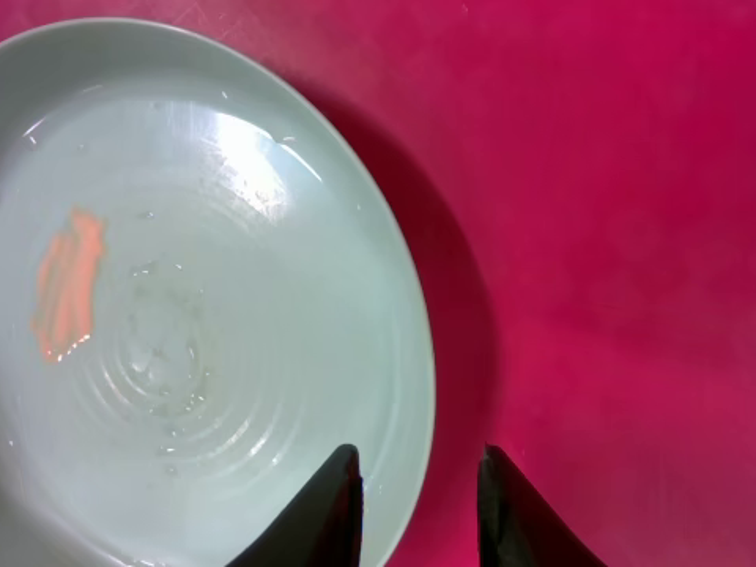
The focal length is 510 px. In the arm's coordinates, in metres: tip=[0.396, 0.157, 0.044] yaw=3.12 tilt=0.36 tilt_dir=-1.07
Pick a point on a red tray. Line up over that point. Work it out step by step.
Red tray: at (707, 237)
Spot straight below the gripper: (453, 385)
Error right in the picture ≈ 0.063 m
Error up in the picture ≈ 0.042 m
Picture right, in the arm's axes = (cos(yaw), sin(yaw)) = (cos(3.12), sin(3.12)) = (-1.000, 0.022)
Picture up, in the arm's axes = (-sin(yaw), cos(yaw)) = (-0.022, -1.000)
Move = error right · picture right + error up · picture up = 0.063 · (-1.000, 0.022) + 0.042 · (-0.022, -1.000) = (-0.064, -0.041) m
New position = tip + move = (0.396, 0.157) + (-0.064, -0.041) = (0.332, 0.116) m
Length of the move = √((-0.064)² + (-0.041)²) = 0.076 m
Lined up before the move (within 0.02 m)? 0.076 ≥ 0.02, so no
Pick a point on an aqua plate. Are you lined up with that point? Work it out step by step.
Aqua plate: at (158, 284)
Spot straight below the gripper: (453, 385)
Error right in the picture ≈ -0.092 m
Error up in the picture ≈ 0.026 m
Picture right, in the arm's axes = (cos(yaw), sin(yaw)) = (cos(3.12), sin(3.12)) = (-1.000, 0.022)
Picture up, in the arm's axes = (-sin(yaw), cos(yaw)) = (-0.022, -1.000)
Move = error right · picture right + error up · picture up = -0.092 · (-1.000, 0.022) + 0.026 · (-0.022, -1.000) = (0.091, -0.028) m
New position = tip + move = (0.396, 0.157) + (0.091, -0.028) = (0.487, 0.129) m
Length of the move = √(0.091² + (-0.028)²) = 0.095 m
Lined up (within 0.02 m)? 0.095 ≥ 0.02, so no
